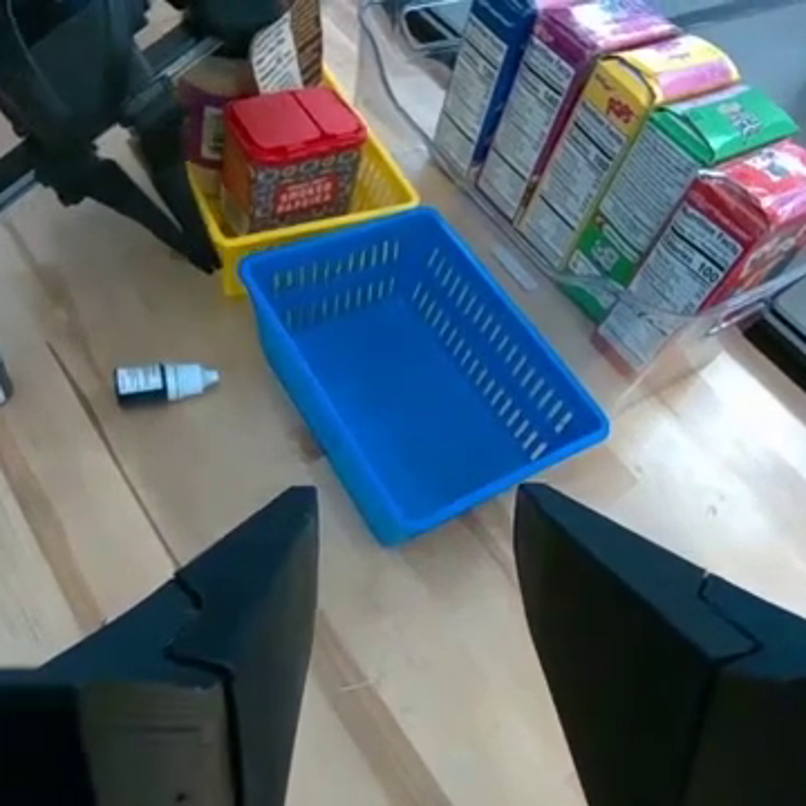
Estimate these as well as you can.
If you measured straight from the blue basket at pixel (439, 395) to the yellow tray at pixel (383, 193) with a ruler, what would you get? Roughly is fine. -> 12 cm
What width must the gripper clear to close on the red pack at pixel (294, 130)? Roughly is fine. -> 7 cm
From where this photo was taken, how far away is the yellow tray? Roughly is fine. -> 41 cm
